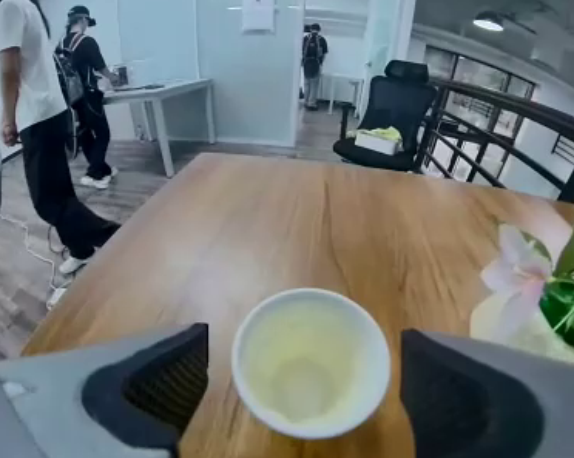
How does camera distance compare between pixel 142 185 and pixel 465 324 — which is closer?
pixel 465 324

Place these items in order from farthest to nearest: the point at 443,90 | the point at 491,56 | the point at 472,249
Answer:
the point at 491,56 > the point at 443,90 > the point at 472,249

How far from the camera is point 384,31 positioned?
77.46 inches

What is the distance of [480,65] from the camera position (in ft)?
11.300

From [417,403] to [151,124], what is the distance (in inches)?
130.58

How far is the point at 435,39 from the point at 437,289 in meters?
5.603

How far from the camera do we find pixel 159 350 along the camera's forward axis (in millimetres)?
58

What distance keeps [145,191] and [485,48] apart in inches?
249.24

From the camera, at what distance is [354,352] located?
12.2cm

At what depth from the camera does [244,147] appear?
102.37 inches

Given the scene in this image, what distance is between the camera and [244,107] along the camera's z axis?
245.6 centimetres

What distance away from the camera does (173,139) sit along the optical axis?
8.802ft

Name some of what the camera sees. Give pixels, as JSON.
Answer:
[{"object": "yellow cup", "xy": [310, 360]}]

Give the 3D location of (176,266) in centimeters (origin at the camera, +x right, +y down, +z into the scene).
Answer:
(-12.4, 4.2, 24.9)

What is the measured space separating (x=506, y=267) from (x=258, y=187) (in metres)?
0.394

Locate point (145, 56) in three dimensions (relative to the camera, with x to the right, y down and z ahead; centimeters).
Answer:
(-171.1, -201.6, 211.7)

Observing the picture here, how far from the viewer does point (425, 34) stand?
3.253 meters

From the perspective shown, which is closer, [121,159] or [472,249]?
[472,249]
